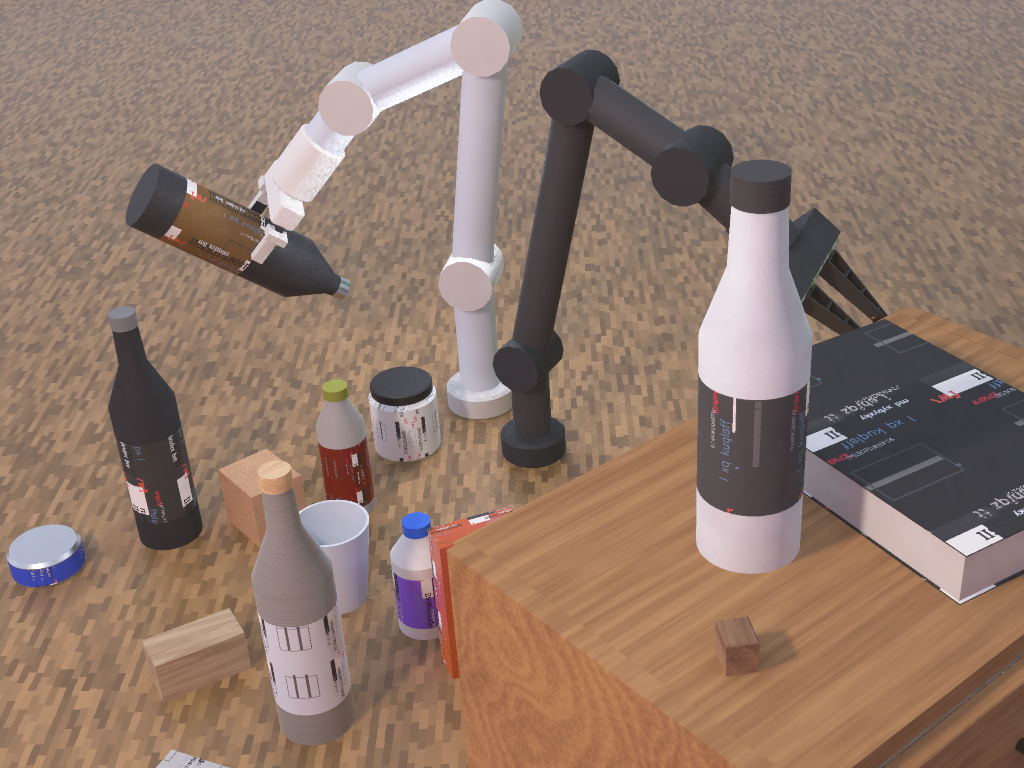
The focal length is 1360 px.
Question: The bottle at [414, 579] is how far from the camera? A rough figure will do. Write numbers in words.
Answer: five feet

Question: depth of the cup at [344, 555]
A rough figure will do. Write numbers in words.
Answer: five feet

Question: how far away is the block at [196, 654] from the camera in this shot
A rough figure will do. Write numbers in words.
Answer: five feet

